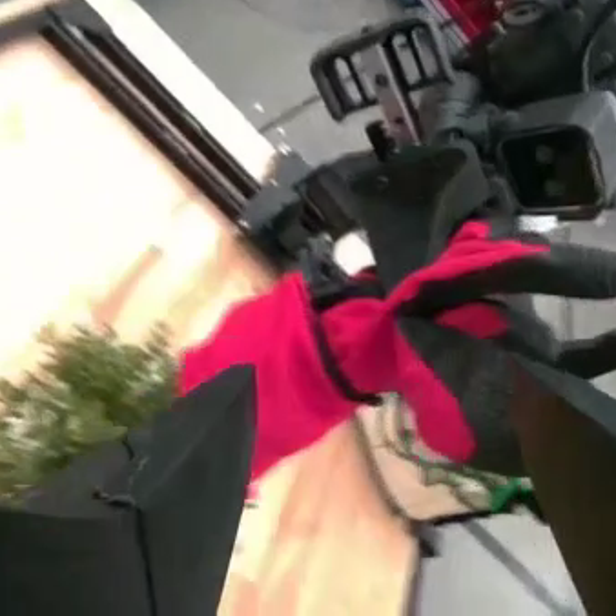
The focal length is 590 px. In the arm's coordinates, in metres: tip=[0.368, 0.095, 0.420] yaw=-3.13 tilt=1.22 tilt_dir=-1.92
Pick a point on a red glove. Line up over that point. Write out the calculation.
Red glove: pixel (423, 341)
Where the gripper would land: left of the picture
Error right in the picture: about 0.054 m
Error up in the picture: about 0.055 m
Picture right, in the arm's axes = (cos(yaw), sin(yaw)) = (cos(-3.13), sin(-3.13)) = (-1.000, -0.012)
Picture up, in the arm's axes = (-sin(yaw), cos(yaw)) = (0.012, -1.000)
Move = error right * picture right + error up * picture up = 0.054 * (-1.000, -0.012) + 0.055 * (0.012, -1.000) = (-0.053, -0.056) m
Target = tip + move = (0.368, 0.095) + (-0.053, -0.056) = (0.315, 0.039) m
Distance to move = sqrt((-0.053)^2 + (-0.056)^2) = 0.077 m
Lined up before moving (within 0.02 m)? 0.077 >= 0.02, so no
